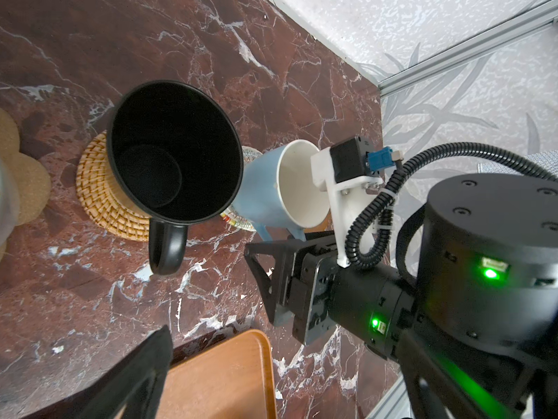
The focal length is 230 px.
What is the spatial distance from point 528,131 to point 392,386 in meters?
0.608

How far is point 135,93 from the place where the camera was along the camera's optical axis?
5.65 inches

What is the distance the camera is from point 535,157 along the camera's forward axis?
457mm

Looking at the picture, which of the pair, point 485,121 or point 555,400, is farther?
point 485,121

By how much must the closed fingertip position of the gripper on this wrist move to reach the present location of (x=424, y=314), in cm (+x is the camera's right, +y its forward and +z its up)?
(8.0, 3.6, -0.4)

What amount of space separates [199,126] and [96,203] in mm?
110

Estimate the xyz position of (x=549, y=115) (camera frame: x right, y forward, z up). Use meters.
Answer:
(0.535, 0.451, 0.174)

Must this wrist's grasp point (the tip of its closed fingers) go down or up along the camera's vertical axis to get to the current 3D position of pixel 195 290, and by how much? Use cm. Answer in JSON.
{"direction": "down", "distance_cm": 3.3}

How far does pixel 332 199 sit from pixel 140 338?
0.216 m

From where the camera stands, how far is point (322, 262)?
0.537 ft

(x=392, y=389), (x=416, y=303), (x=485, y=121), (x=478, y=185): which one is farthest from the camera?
(x=392, y=389)

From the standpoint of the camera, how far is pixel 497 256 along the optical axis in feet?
0.270

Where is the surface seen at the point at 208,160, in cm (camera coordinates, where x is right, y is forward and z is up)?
(-6.4, 21.6, 4.1)

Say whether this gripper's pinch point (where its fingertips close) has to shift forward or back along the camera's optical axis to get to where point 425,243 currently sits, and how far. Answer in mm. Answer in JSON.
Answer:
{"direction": "forward", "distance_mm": 17}

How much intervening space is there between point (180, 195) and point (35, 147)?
0.360ft

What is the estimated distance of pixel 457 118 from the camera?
0.562m

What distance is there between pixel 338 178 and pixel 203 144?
0.122m

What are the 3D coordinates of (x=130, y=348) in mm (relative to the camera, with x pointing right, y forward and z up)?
(-137, 222, -120)

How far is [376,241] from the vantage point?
0.550 ft

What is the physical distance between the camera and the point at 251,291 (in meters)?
0.313

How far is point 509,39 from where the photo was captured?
0.481 m

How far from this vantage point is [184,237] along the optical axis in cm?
16.4

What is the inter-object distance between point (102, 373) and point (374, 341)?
0.228 m

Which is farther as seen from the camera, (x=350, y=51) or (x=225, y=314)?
(x=350, y=51)

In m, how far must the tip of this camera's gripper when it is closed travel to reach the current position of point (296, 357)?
0.312

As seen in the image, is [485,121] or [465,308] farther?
[485,121]

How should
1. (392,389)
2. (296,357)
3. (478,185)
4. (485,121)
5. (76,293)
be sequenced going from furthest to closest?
(392,389) > (485,121) > (296,357) > (76,293) > (478,185)
